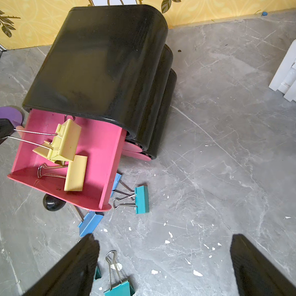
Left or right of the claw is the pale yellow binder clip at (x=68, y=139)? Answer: Left!
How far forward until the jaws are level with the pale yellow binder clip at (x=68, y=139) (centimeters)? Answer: 14.7 cm from the fingertips.
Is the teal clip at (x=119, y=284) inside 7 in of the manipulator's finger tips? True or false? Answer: false
